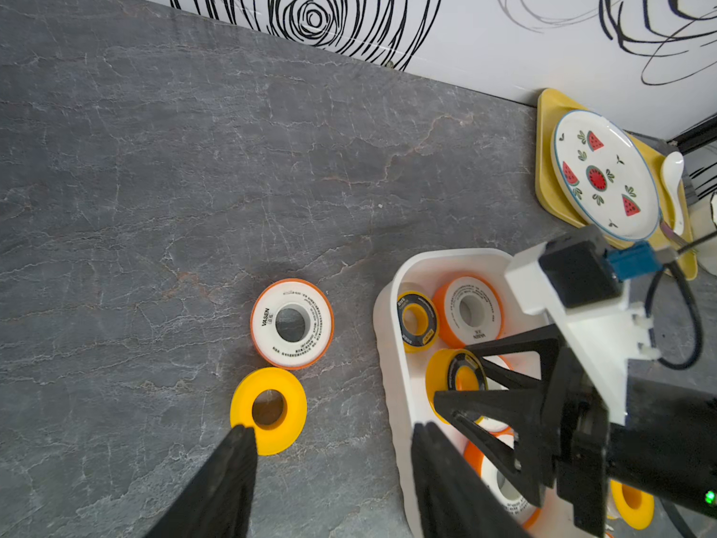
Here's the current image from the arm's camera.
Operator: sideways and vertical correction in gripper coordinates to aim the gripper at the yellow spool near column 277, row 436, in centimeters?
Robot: left by 4.2, then down by 13.3
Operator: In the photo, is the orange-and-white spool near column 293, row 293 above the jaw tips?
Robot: yes
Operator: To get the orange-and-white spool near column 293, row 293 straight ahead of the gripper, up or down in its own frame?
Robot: down
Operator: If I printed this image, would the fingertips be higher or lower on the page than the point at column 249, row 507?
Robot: higher
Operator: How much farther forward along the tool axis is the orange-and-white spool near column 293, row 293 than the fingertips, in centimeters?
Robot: 17.2
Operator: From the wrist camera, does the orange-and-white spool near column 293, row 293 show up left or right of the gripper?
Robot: left
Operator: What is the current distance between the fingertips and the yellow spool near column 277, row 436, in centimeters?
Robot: 16.9
